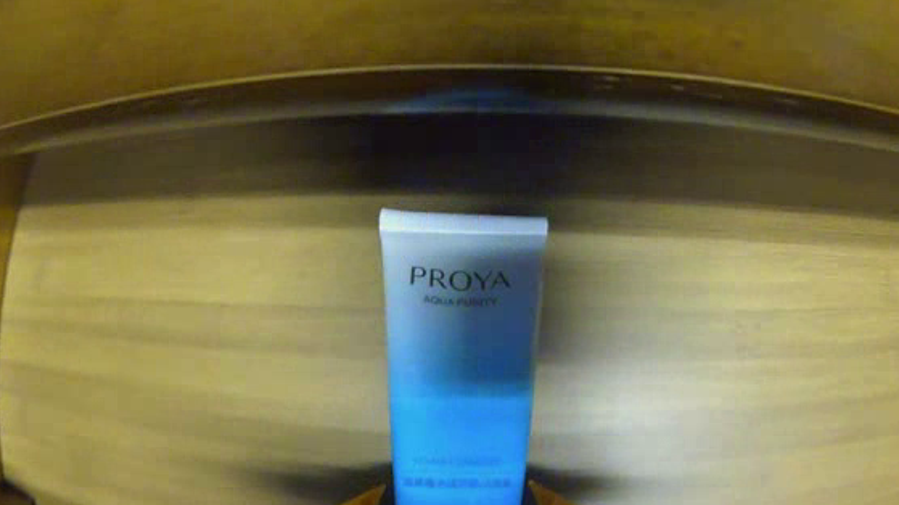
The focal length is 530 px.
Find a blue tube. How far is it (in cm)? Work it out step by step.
Location: (460, 398)
Endpoints: (390, 412), (530, 419)
Size in the image = √((530 − 390)² + (419 − 412)²) = 140 px
Actual size ≈ 3.1 cm
Depth = focal length × actual size ÷ size in the image = 530 × 3.1 ÷ 140 = 11.7 cm
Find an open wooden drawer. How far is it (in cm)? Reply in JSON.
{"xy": [98, 365], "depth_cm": 18.5}
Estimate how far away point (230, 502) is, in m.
0.176
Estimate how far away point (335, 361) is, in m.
0.182
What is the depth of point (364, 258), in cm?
18.5
